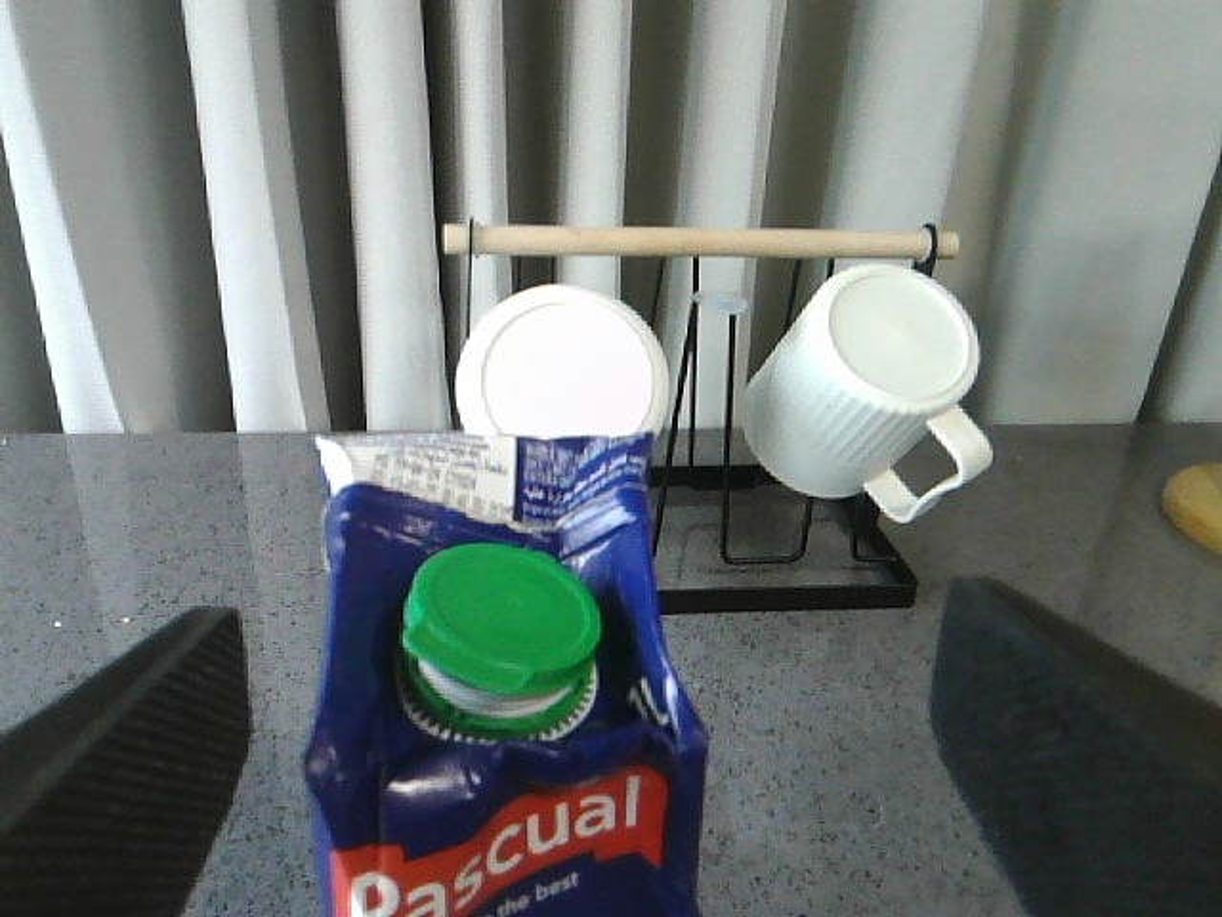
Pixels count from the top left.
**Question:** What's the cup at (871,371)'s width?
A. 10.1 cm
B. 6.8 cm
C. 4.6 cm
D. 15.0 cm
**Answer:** A

